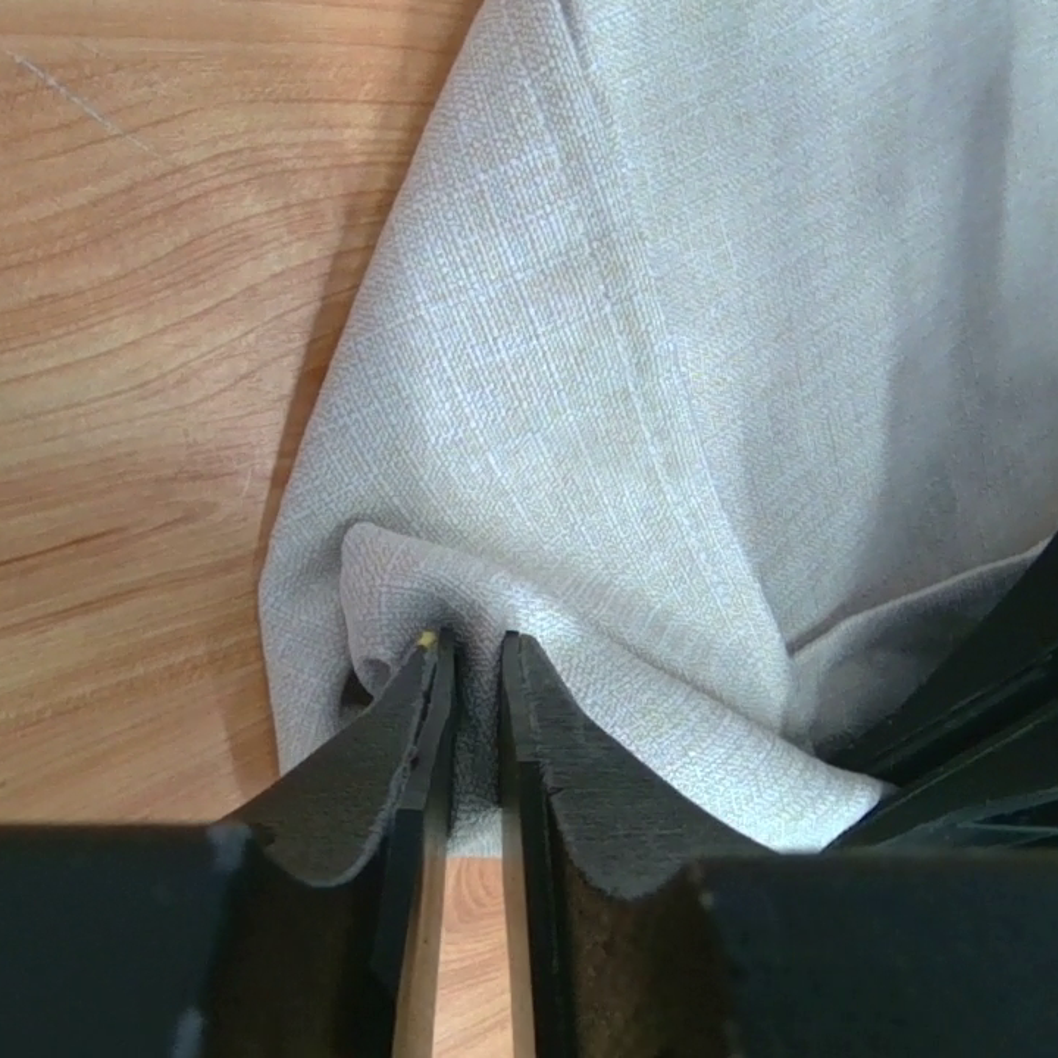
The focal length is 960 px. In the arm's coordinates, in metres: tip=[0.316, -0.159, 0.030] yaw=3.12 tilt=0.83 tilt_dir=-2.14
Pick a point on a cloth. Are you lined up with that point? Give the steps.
Cloth: pixel (739, 384)
Spot straight below the gripper: (413, 623)
Gap right in the image ≈ 0.073 m
Gap up in the image ≈ 0.042 m
Image right, in the arm's axes = (cos(yaw), sin(yaw)) = (cos(3.12), sin(3.12)) = (-1.000, 0.022)
Image up, in the arm's axes = (-sin(yaw), cos(yaw)) = (-0.022, -1.000)
Move = gap right × image right + gap up × image up = 0.073 × (-1.000, 0.022) + 0.042 × (-0.022, -1.000) = (-0.074, -0.040) m
Goal = tip + move = (0.316, -0.159) + (-0.074, -0.040) = (0.242, -0.199) m
Length of the move = √((-0.074)² + (-0.040)²) = 0.084 m
Lined up (within 0.02 m)? 0.084 ≥ 0.02, so no
